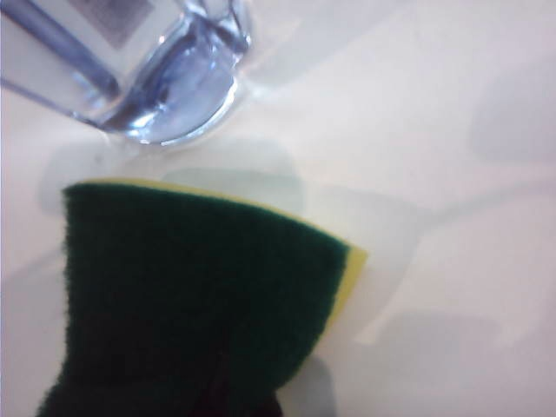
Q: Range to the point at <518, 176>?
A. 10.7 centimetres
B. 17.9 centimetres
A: A.
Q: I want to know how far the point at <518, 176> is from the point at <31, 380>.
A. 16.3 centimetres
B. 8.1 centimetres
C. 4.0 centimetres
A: A.
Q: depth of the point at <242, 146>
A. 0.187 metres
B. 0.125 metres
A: B.
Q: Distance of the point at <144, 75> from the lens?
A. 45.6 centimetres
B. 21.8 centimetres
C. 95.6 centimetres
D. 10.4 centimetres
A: D.
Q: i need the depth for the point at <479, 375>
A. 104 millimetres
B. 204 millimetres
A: A.
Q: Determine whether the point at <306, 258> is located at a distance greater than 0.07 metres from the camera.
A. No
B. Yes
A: B.
